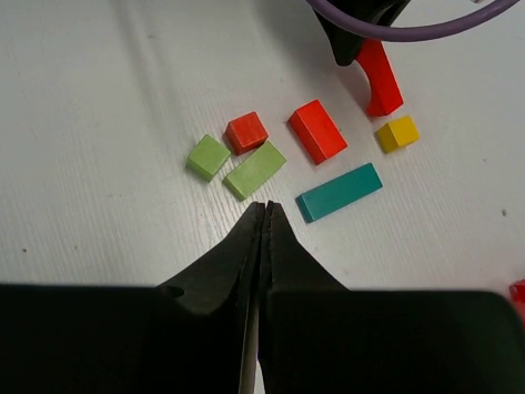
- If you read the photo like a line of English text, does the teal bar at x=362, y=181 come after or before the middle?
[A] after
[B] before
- A
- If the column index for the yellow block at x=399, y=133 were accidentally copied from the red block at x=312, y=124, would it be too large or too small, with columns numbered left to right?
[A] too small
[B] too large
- A
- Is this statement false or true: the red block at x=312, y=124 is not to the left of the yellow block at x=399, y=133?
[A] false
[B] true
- A
